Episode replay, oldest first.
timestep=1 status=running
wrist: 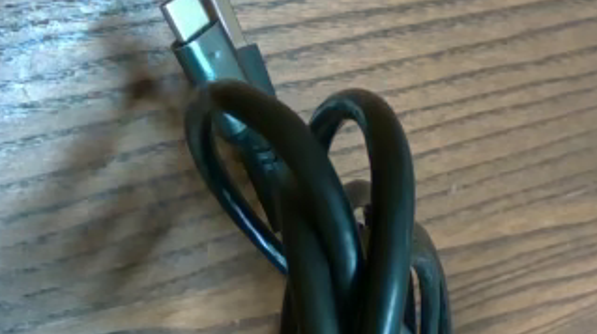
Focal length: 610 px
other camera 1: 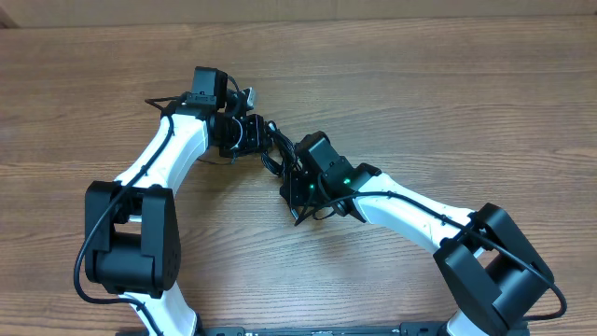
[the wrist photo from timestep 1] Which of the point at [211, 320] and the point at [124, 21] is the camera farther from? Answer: the point at [211, 320]
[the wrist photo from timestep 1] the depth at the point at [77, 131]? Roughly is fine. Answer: approx. 136 mm
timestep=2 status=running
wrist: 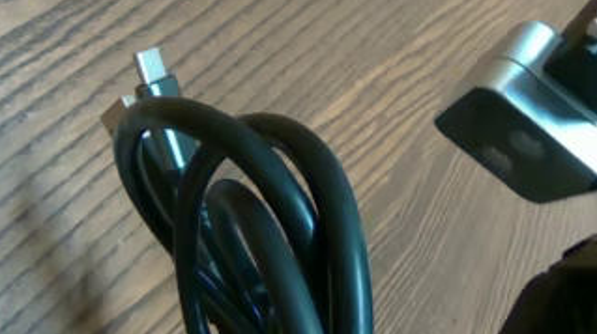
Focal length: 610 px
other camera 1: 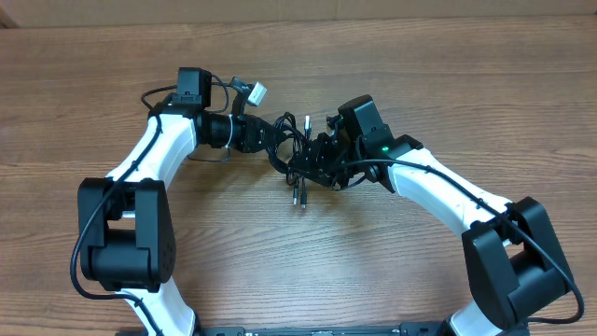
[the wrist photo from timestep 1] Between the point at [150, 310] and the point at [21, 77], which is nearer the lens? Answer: the point at [21, 77]
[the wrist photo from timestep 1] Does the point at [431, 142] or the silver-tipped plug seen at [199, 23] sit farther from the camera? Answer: the point at [431, 142]
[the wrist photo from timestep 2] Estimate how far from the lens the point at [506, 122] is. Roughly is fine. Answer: approx. 148 mm
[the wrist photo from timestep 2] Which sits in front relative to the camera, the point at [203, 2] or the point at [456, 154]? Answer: the point at [203, 2]
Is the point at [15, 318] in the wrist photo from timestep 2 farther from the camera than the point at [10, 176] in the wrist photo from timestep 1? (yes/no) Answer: yes
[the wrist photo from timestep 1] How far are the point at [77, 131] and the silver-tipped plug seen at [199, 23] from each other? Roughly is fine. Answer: approx. 36 mm
